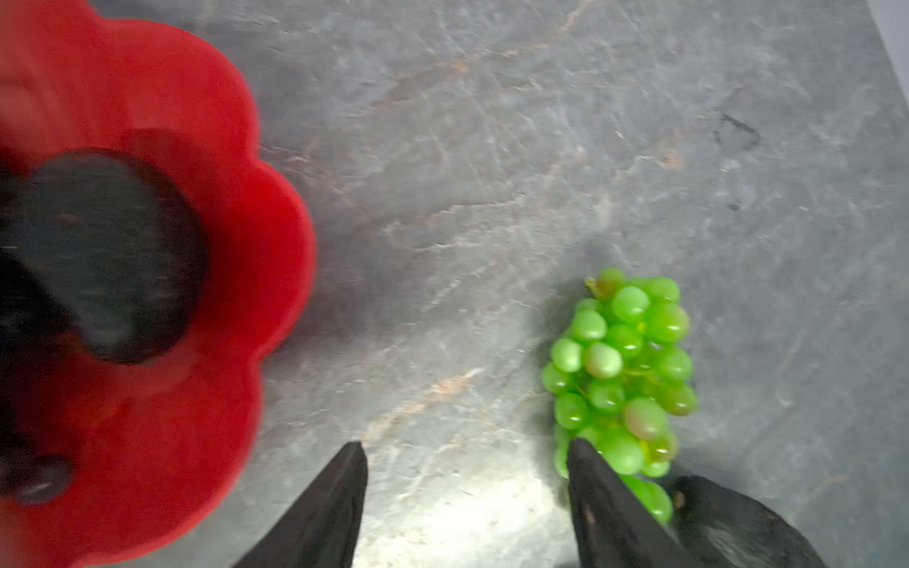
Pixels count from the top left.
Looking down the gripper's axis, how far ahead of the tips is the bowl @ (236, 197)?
approximately 10.7 cm
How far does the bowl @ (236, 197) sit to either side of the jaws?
11.4 cm left
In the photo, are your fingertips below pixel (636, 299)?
yes
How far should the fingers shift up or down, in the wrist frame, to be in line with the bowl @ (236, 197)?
4.9 cm up
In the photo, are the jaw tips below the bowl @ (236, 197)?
yes
